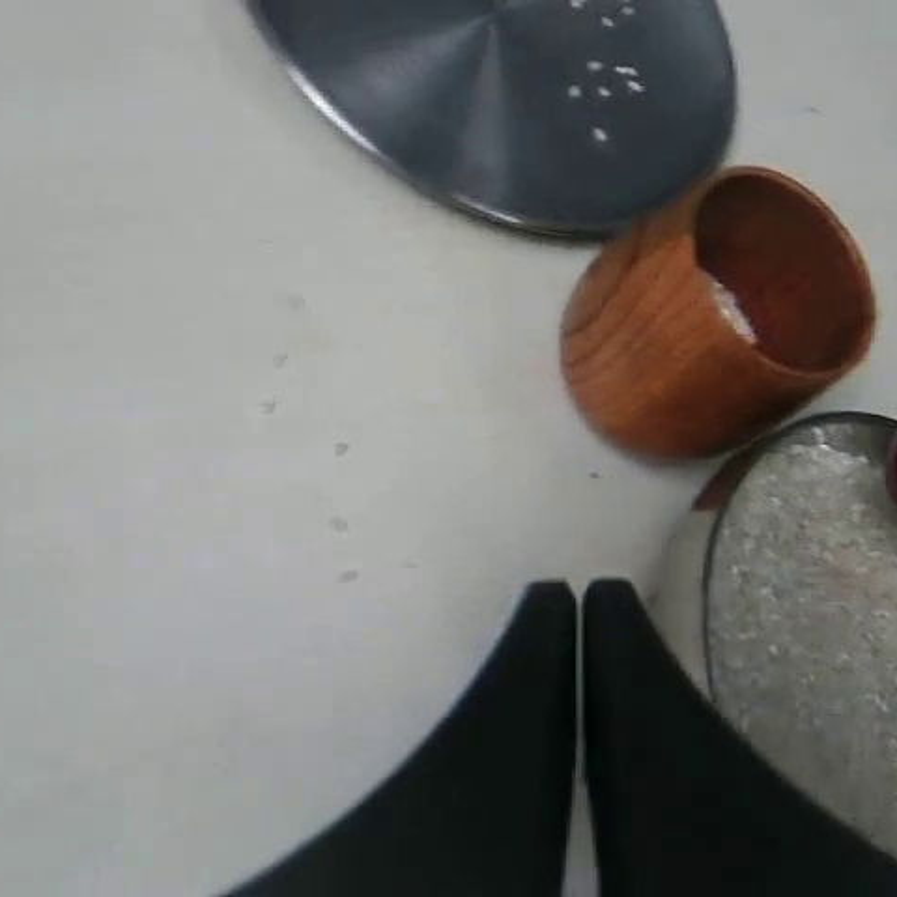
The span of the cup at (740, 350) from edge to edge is 6.6 cm.
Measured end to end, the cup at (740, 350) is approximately 9.3 cm.
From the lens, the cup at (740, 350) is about 23.0 cm away.
